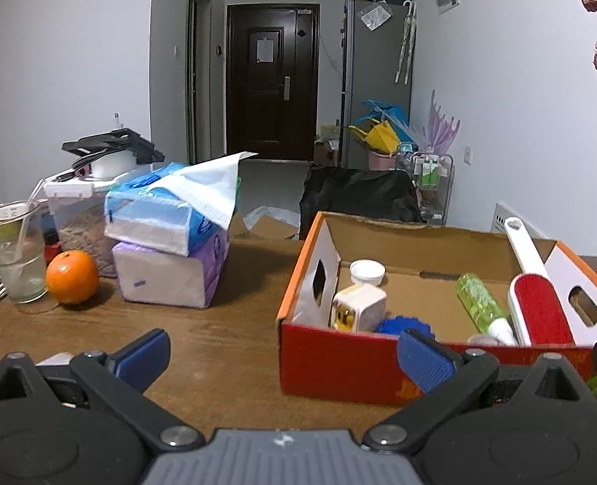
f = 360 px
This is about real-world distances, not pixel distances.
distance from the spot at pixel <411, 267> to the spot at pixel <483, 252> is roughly 10cm
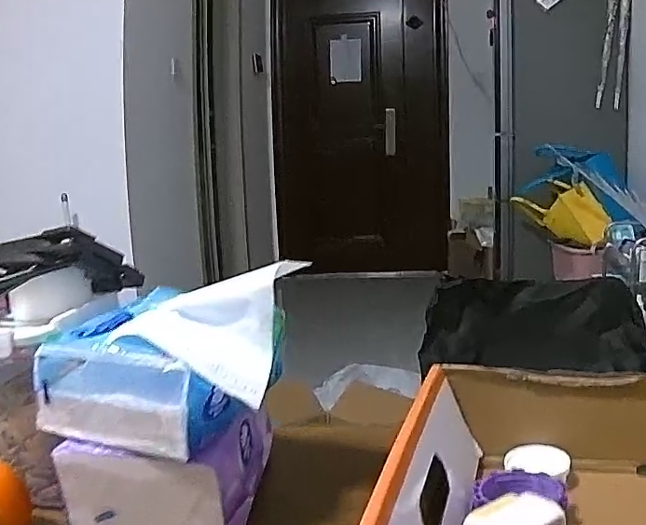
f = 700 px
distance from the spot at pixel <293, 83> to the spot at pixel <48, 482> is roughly 443cm
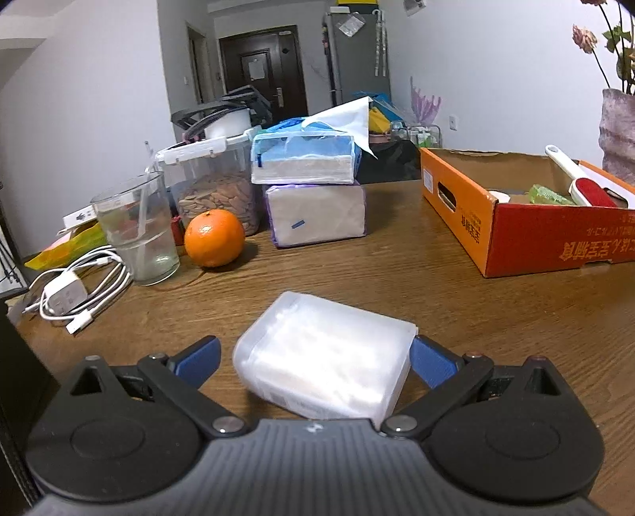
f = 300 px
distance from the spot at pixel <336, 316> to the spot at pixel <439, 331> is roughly 8cm
